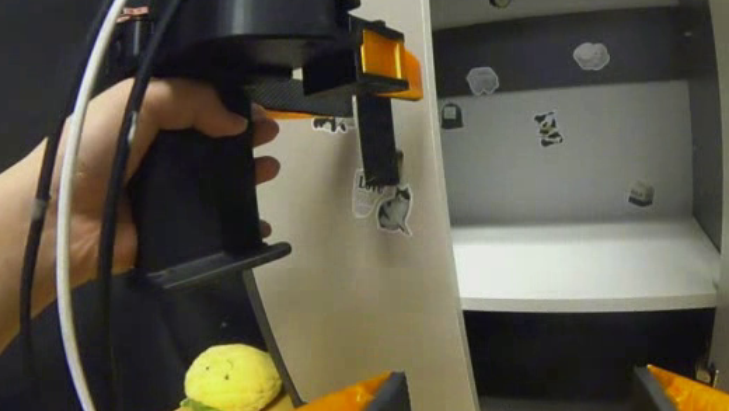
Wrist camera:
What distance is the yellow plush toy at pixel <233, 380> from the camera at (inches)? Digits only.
30.9
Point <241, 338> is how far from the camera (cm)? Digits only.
122.3
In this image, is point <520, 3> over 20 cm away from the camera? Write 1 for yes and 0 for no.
1
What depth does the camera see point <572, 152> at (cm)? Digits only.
57.3
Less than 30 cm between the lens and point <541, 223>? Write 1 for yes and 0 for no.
0
